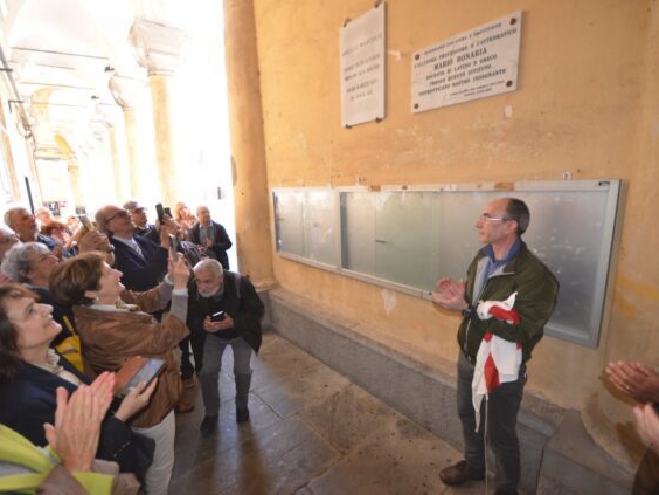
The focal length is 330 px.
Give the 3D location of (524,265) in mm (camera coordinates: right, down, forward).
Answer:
(1001, 91, 1754)

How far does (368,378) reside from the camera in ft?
10.6

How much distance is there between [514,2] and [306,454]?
11.0 feet

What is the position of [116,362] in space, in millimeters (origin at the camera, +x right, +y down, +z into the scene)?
(-1166, 625, 1784)

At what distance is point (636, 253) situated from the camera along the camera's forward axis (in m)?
1.65

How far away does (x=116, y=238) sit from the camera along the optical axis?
10.2 feet

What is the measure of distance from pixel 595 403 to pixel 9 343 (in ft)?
9.14

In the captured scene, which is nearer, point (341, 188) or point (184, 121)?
point (341, 188)

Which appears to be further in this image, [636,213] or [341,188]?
[341,188]

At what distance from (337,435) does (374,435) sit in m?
0.31

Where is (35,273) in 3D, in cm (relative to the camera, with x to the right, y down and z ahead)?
(-190, 17, 210)

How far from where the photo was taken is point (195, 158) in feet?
25.3

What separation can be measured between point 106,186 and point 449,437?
18.5 meters

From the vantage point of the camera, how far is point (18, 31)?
25.7 ft

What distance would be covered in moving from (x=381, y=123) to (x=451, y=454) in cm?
273

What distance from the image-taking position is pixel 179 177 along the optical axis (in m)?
6.56

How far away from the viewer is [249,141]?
4501mm

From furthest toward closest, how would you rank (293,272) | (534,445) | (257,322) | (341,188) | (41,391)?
(293,272) → (341,188) → (257,322) → (534,445) → (41,391)

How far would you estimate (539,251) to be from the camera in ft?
6.80

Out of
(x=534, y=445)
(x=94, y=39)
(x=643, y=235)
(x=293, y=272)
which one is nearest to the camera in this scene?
(x=643, y=235)

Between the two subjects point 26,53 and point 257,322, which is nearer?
point 257,322

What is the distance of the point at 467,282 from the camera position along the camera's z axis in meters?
2.08

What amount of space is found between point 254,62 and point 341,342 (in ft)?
12.3
